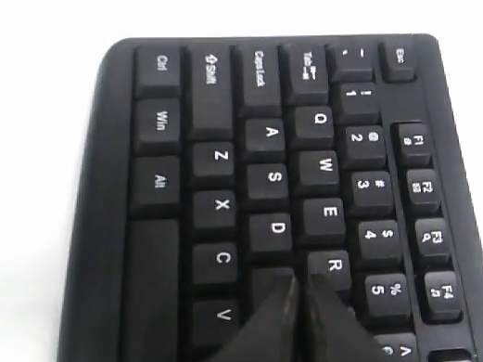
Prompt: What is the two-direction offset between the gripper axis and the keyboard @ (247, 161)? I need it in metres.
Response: Left 0.019 m, up 0.029 m.

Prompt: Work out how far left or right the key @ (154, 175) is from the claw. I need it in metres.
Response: Left 0.051 m.

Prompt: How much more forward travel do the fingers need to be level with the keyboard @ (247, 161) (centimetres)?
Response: 6.2 cm.

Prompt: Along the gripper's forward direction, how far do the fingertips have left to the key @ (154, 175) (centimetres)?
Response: 5.5 cm.

